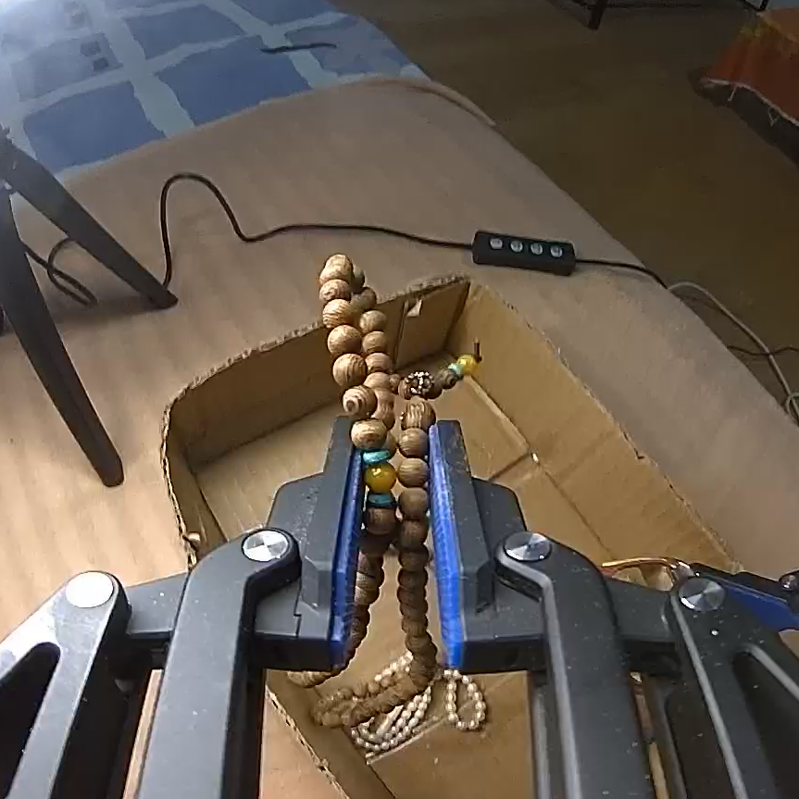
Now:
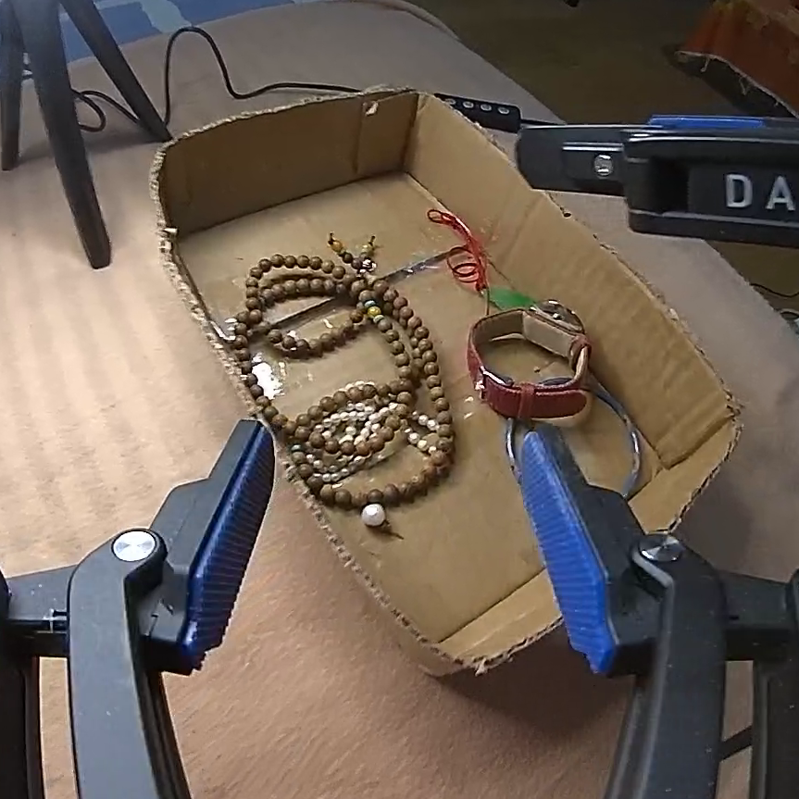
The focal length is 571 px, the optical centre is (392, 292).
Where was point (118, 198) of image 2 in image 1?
[122, 397]
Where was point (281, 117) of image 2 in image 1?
[309, 338]
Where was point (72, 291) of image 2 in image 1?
[87, 523]
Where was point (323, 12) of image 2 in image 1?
[342, 102]
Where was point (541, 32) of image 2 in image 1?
[563, 63]
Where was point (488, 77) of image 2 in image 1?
[534, 188]
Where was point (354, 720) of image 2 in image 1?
out of view
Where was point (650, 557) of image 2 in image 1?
on the gripper
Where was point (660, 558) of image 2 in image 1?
on the gripper
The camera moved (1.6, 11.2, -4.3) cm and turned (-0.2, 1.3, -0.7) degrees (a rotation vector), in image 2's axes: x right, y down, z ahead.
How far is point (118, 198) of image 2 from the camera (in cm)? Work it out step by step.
Same point in image 1: (122, 397)
Lens distortion: too large to triangulate
Depth by eye ≈ 32.4 cm
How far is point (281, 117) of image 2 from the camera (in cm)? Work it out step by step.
Same point in image 1: (309, 338)
Lens distortion: too large to triangulate
Depth by eye ≈ 29.1 cm
